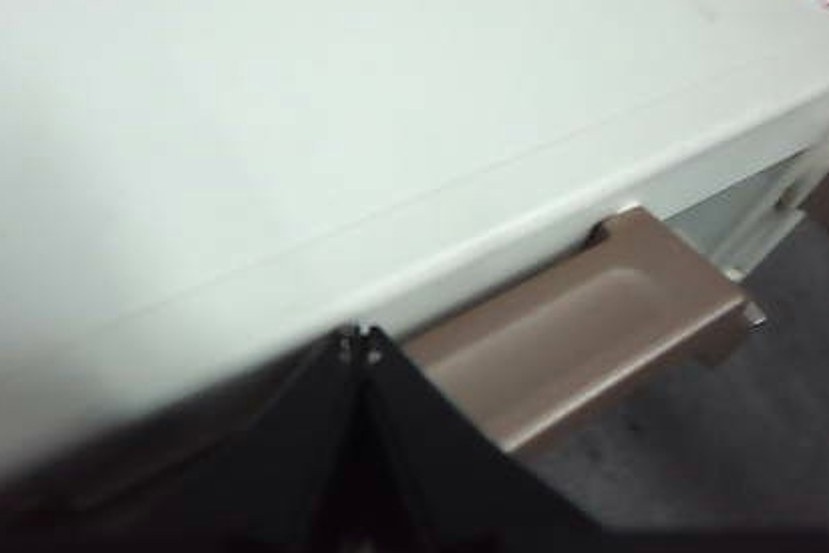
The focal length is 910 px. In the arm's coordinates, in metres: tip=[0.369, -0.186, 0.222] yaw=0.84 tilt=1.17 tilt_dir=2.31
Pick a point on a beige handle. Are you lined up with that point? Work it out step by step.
Beige handle: pixel (566, 338)
Spot straight below the gripper: (357, 416)
Gap right in the image ≈ 0.037 m
Gap up in the image ≈ 0.022 m
Image right, in the arm's axes = (cos(yaw), sin(yaw)) = (cos(0.84), sin(0.84)) = (0.667, 0.745)
Image up, in the arm's axes = (-sin(yaw), cos(yaw)) = (-0.745, 0.667)
Move = gap right × image right + gap up × image up = 0.037 × (0.667, 0.745) + 0.022 × (-0.745, 0.667) = (0.008, 0.042) m
Target = tip + move = (0.369, -0.186) + (0.008, 0.042) = (0.377, -0.144) m
Distance to move = √(0.008² + 0.042²) = 0.043 m
Lined up (within 0.02 m)? 0.043 ≥ 0.02, so no
